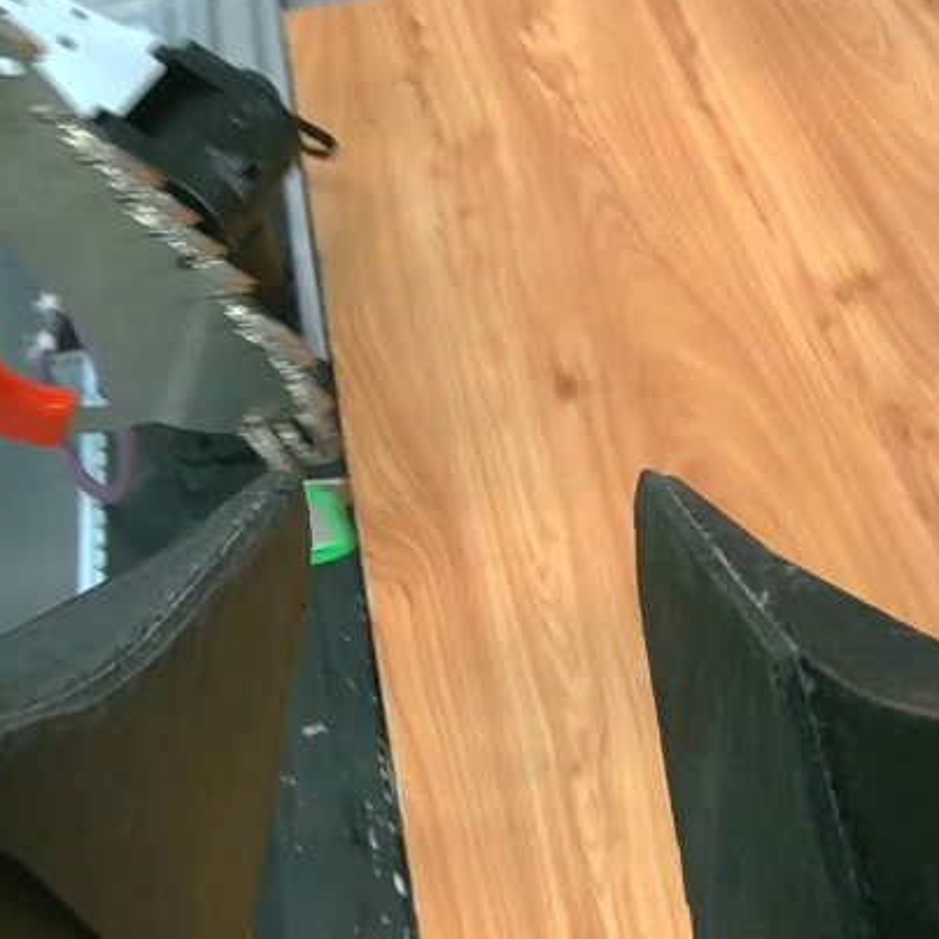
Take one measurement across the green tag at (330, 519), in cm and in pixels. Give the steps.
True size ≈ 3.8 cm
Opposite edges: (328, 480), (333, 559)
Size in the image = √((333 − 328)² + (559 − 480)²) = 79 px
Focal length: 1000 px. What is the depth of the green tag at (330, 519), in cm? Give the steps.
Distance = focal length × true size / size in the image = 1000 × 3.8 / 79 = 48.1 cm
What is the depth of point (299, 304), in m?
0.551
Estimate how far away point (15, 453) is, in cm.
50.5
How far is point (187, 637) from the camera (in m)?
0.090
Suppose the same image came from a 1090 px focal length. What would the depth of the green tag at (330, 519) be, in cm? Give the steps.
Distance = focal length × true size / size in the image = 1090 × 3.8 / 79 = 52.4 cm
